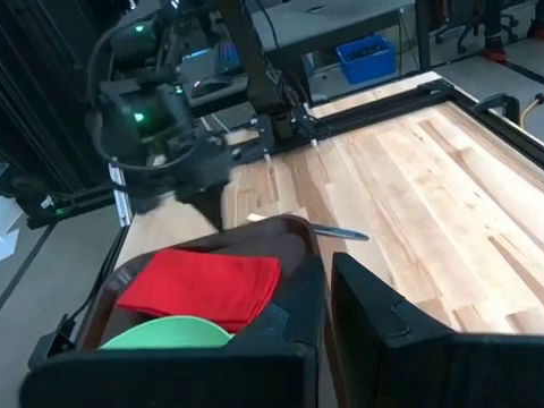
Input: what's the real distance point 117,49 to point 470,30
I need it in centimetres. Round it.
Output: 344
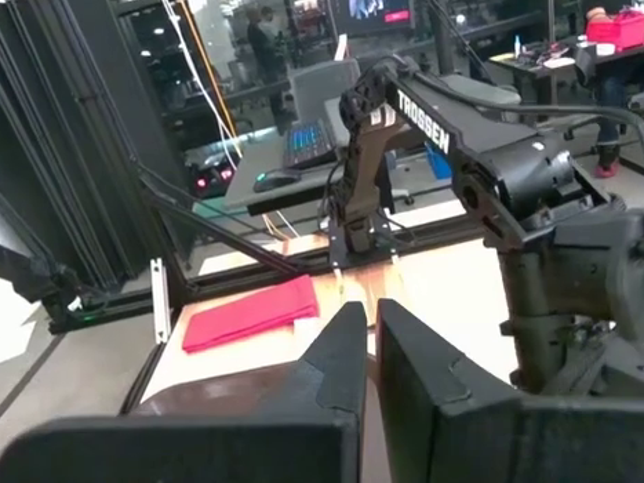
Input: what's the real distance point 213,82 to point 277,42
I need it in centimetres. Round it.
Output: 60
